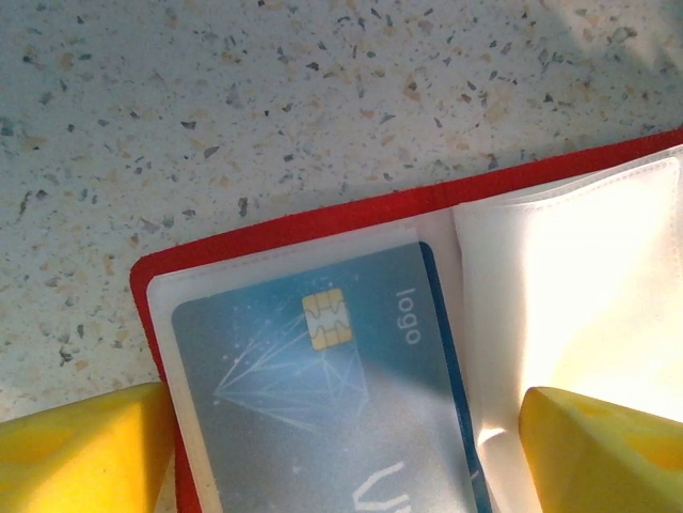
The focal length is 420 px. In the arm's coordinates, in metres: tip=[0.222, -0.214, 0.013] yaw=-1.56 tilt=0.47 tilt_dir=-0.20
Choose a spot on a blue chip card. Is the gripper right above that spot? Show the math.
Blue chip card: at (321, 397)
Spot straight below the gripper: (347, 408)
Offset right in the picture ≈ -0.006 m
Offset up in the picture ≈ 0.005 m
Picture right, in the arm's axes = (cos(yaw), sin(yaw)) = (cos(-1.56), sin(-1.56)) = (0.011, -1.000)
Picture up, in the arm's axes = (-sin(yaw), cos(yaw)) = (1.000, 0.011)
Move = offset right × picture right + offset up × picture up = -0.006 × (0.011, -1.000) + 0.005 × (1.000, 0.011) = (0.005, 0.006) m
Goal = tip + move = (0.222, -0.214) + (0.005, 0.006) = (0.227, -0.208) m
Length of the move = √(0.005² + 0.006²) = 0.008 m
Lined up (within 0.02 m)? 0.008 < 0.02, so yes
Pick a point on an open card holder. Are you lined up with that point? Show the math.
Open card holder: at (279, 229)
Spot straight below the gripper: (347, 408)
Offset right in the picture ≈ -0.016 m
Offset up in the picture ≈ 0.040 m
Picture right, in the arm's axes = (cos(yaw), sin(yaw)) = (cos(-1.56), sin(-1.56)) = (0.011, -1.000)
Picture up, in the arm's axes = (-sin(yaw), cos(yaw)) = (1.000, 0.011)
Move = offset right × picture right + offset up × picture up = -0.016 × (0.011, -1.000) + 0.040 × (1.000, 0.011) = (0.040, 0.016) m
Goal = tip + move = (0.222, -0.214) + (0.040, 0.016) = (0.262, -0.198) m
Length of the move = √(0.040² + 0.016²) = 0.043 m
Lined up (within 0.02 m)? 0.043 ≥ 0.02, so no
